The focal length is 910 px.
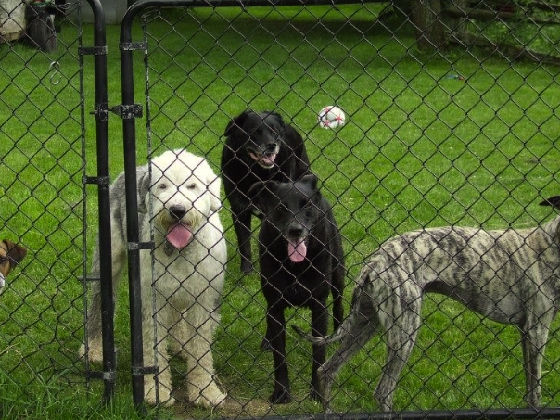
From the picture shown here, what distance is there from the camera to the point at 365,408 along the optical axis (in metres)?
4.36

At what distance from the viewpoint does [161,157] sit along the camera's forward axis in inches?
176

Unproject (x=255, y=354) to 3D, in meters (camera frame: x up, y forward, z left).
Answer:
(-0.81, 5.06, 0.14)

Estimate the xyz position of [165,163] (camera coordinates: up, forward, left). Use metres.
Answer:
(0.23, 4.42, 0.56)

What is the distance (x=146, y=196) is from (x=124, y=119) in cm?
94

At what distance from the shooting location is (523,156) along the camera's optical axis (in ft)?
30.9

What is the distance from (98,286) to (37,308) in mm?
556

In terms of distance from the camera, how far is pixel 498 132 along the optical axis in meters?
10.6

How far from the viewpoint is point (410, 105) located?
1206 centimetres

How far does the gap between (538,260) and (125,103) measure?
219 centimetres

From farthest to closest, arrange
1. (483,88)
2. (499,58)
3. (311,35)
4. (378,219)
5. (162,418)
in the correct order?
(311,35), (499,58), (483,88), (378,219), (162,418)

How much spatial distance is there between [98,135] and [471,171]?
225 inches

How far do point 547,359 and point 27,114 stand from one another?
7093 millimetres

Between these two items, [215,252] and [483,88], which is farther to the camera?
[483,88]

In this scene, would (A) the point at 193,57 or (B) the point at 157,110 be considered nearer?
(B) the point at 157,110

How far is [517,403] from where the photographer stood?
4433mm

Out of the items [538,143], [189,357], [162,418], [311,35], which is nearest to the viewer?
[162,418]

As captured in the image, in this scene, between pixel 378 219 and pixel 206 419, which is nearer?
pixel 206 419

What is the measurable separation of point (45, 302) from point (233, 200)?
4.88ft

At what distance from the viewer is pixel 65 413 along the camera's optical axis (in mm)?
3733

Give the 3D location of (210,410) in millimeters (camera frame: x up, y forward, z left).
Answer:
(-969, 4367, 339)

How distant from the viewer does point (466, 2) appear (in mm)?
16749

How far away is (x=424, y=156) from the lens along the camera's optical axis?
9300 millimetres
